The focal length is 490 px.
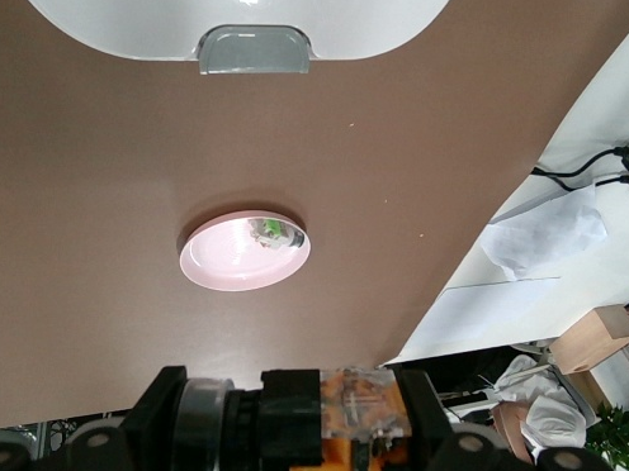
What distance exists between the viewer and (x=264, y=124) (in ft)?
1.727

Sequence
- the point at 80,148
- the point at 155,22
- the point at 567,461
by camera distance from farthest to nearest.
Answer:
the point at 80,148 > the point at 155,22 > the point at 567,461

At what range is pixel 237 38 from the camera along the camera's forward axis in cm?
27.0

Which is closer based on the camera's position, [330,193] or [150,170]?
[150,170]

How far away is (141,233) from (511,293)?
0.803 metres

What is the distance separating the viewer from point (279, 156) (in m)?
0.571

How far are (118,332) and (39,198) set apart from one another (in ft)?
1.150

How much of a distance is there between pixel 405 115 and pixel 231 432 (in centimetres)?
48.4

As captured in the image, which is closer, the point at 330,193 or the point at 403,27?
the point at 403,27

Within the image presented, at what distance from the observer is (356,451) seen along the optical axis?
0.124m

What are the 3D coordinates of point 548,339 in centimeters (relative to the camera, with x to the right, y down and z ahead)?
(70.2, 31.4, 146.2)

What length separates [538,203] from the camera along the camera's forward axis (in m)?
0.793

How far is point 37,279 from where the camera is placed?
66.7 centimetres

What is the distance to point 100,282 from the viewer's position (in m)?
0.703

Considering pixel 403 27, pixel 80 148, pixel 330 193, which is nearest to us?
pixel 403 27

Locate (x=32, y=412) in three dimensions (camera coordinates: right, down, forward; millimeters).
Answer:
(-585, 367, 1035)

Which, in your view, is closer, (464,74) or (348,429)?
(348,429)

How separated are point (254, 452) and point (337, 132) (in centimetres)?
46.5

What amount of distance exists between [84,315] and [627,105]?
0.838m

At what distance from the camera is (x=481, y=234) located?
2.728 ft

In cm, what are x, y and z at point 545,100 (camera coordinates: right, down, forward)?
(28.1, -16.4, 58.4)

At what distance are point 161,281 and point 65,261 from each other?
13.6cm

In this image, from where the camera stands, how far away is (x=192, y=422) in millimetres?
130
